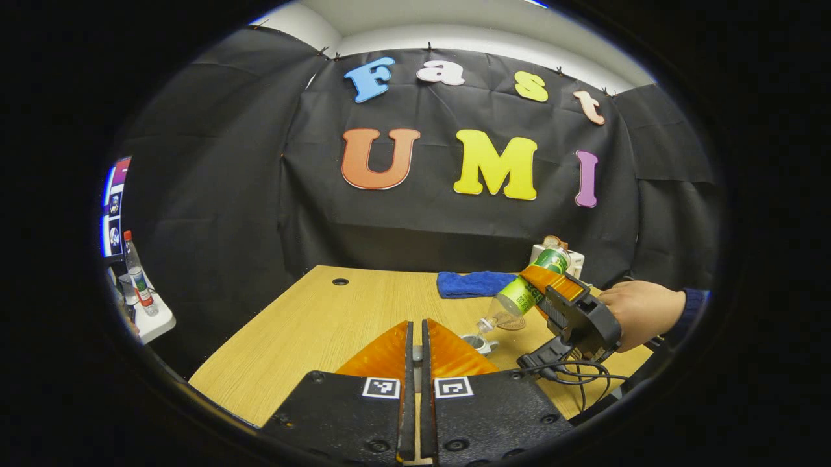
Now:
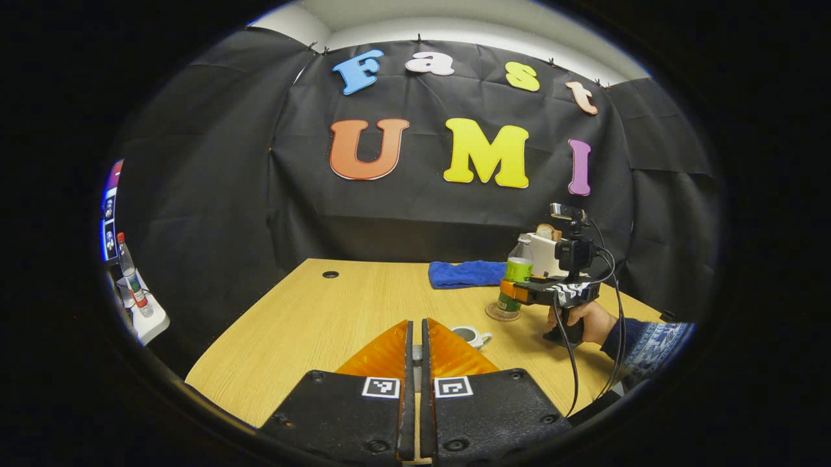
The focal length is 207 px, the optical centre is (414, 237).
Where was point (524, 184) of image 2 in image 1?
[532, 196]
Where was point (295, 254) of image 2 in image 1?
[305, 261]
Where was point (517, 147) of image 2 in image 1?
[525, 159]
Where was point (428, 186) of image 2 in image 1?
[438, 197]
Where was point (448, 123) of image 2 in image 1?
[458, 134]
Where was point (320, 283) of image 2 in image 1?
[330, 289]
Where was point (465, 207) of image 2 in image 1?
[474, 218]
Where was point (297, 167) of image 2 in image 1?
[309, 174]
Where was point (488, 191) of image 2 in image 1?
[497, 203]
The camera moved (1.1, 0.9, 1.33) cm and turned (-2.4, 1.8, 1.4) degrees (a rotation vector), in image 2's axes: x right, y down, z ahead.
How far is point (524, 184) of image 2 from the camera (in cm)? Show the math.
In image 1: (532, 196)
Lens distortion: too large to triangulate
Estimated depth ≈ 70.9 cm
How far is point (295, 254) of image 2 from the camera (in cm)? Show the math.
In image 1: (305, 261)
Lens distortion: too large to triangulate
Estimated depth ≈ 76.5 cm
